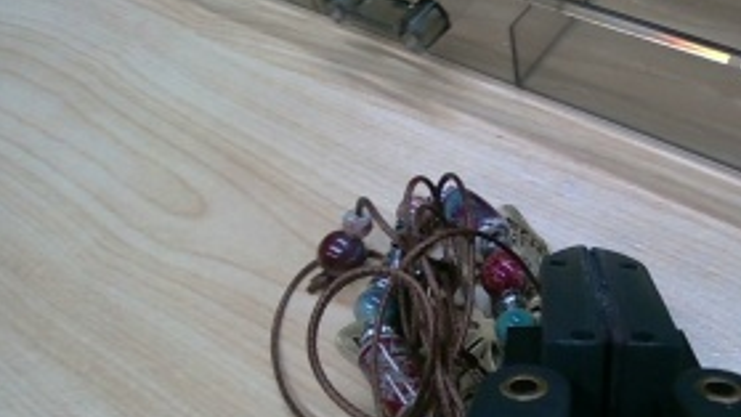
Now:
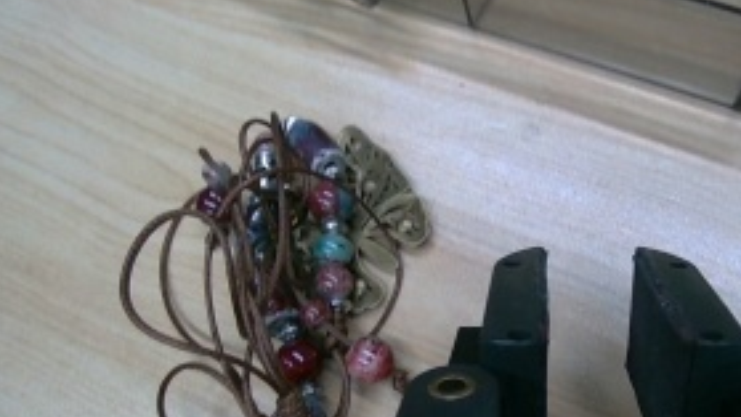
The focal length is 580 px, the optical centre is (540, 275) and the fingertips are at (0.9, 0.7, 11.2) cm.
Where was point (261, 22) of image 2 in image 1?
[310, 62]
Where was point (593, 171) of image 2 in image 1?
[629, 234]
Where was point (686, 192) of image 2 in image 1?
[730, 266]
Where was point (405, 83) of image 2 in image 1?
[441, 129]
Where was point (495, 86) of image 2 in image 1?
[534, 141]
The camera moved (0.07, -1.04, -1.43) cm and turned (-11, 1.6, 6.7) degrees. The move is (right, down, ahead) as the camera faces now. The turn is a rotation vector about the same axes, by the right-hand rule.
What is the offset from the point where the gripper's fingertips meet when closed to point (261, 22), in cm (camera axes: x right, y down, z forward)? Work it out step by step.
Same point in image 1: (310, 62)
Lens distortion: small
With the camera's turn undone = (310, 62) rotated by (11, -1.6, -6.7) degrees = (236, -46)
Disparity in y = -46 - 22 = -68 px
Pixels from centre = -46 - 275 = -321 px
Depth = (focal length * move down - pixels from centre * move ahead) / disparity = (580 * (-1.04) - (-321) * (-1.43)) / (-68) = (-603.2 - 459.03) / (-68) = -1062.23 / (-68) = 15.6 cm
Right of the camera = (x - centre x) * depth / focal length = (261 - 540) * 15.6 / 580 = -7.5 cm
Down from the camera = (y - centre y) * depth / focal length = (22 - 275) * 15.6 / 580 = -6.8 cm
Offset = (right, down, depth) - fingertips = (-7.5, -6.8, 15.6) - (0.9, 0.7, 11.2) = (-8.4, -7.5, 4.4) cm
Would closing now pinch that exact spot? no
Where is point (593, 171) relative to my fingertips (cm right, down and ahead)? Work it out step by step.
Same point in image 1: (629, 234)
Lens distortion: small
With the camera's turn undone = (629, 234) rotated by (11, -1.6, -6.7) degrees = (603, 110)
Disparity in y = 110 - 171 = -61 px
Pixels from centre = 110 - 275 = -165 px
Depth = (focal length * move down - pixels from centre * move ahead) / disparity = (580 * (-1.04) - (-165) * (-1.43)) / (-61) = (-603.2 - 235.95) / (-61) = -839.15 / (-61) = 13.8 cm
Right of the camera = (x - centre x) * depth / focal length = (593 - 540) * 13.8 / 580 = 1.3 cm
Down from the camera = (y - centre y) * depth / focal length = (171 - 275) * 13.8 / 580 = -2.5 cm
Offset = (right, down, depth) - fingertips = (1.3, -2.5, 13.8) - (0.9, 0.7, 11.2) = (0.4, -3.2, 2.6) cm
Would closing now pinch that exact spot? no
